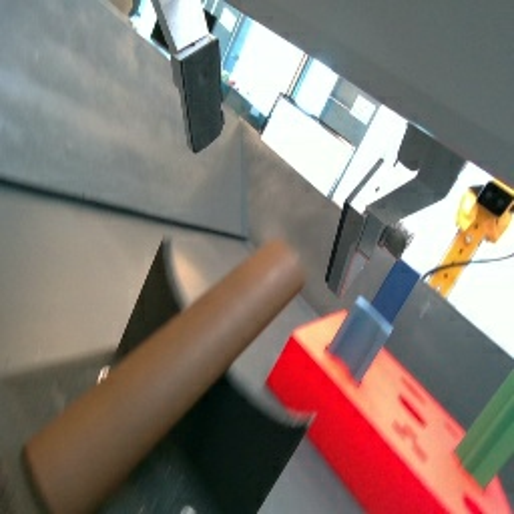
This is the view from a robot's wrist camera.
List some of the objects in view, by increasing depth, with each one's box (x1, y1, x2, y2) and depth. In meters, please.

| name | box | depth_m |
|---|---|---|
| brown cylinder | [24, 241, 303, 514] | 0.118 |
| black curved holder | [100, 241, 307, 514] | 0.171 |
| red block with slots | [267, 313, 512, 514] | 0.257 |
| green plastic peg | [456, 371, 514, 488] | 0.302 |

